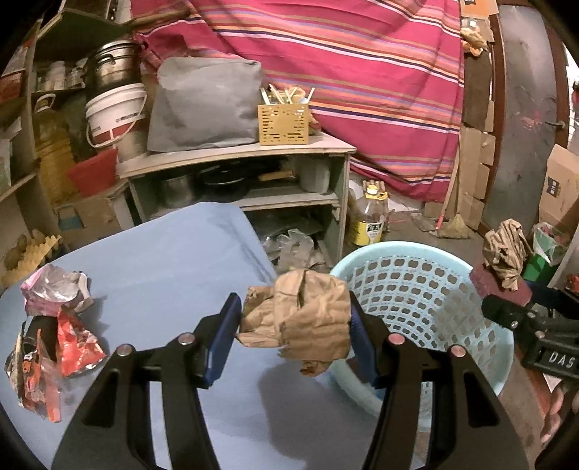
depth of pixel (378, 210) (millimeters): 992
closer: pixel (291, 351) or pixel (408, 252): pixel (291, 351)
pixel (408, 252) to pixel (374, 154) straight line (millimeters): 897
